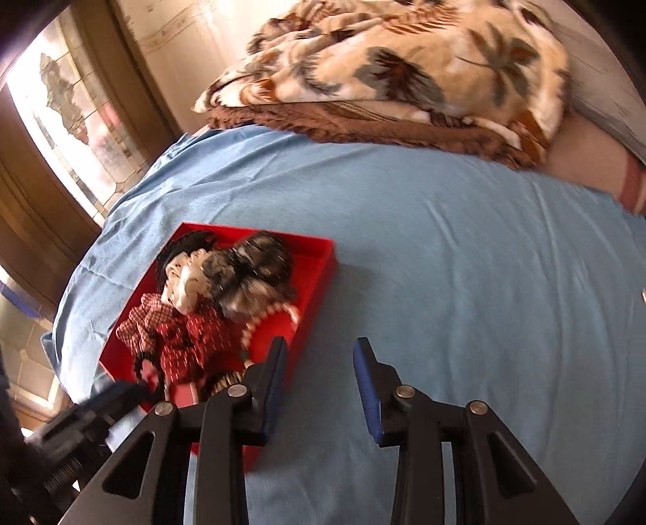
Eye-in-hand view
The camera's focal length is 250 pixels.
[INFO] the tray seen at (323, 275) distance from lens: 9.1 inches
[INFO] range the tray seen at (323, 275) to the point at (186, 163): 20.5 inches
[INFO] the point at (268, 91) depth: 15.0 inches
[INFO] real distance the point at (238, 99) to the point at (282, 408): 23.2 inches
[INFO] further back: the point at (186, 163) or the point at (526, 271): the point at (186, 163)
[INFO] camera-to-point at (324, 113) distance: 15.7 inches
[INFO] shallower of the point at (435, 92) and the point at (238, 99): the point at (435, 92)
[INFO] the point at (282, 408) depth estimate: 7.5 inches
